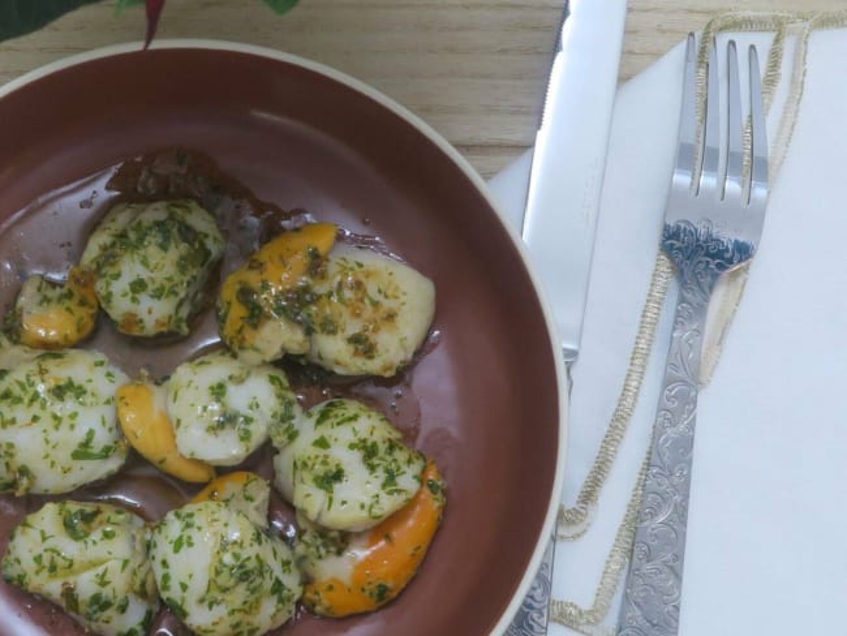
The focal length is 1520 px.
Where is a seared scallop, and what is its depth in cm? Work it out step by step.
Position in the image: (369, 555)
Edges: (302, 601), (445, 502)
Size in the image = √((445 − 302)² + (601 − 502)²) = 174 px
Real size ≈ 4.4 cm
Depth = focal length × real size ÷ size in the image = 1520 × 4.4 ÷ 174 = 38.4 cm
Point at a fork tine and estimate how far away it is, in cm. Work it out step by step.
Position in the image: (734, 130)
Edges: (732, 41), (734, 201)
Size in the image = √((734 − 732)² + (201 − 41)²) = 160 px
Real size ≈ 4.4 cm
Depth = focal length × real size ÷ size in the image = 1520 × 4.4 ÷ 160 = 41.8 cm
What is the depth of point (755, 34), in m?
0.423
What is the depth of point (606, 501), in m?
0.409
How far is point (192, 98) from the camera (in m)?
0.402
